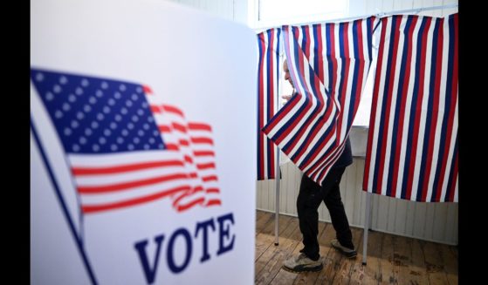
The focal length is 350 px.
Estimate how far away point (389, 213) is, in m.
3.354
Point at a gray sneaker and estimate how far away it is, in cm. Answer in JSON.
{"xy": [302, 264], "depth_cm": 264.6}
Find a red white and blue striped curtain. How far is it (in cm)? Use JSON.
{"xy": [414, 110], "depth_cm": 246.5}
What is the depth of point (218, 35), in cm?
107.2
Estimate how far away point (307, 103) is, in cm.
241.7
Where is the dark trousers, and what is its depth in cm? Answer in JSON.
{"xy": [312, 213], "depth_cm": 264.6}
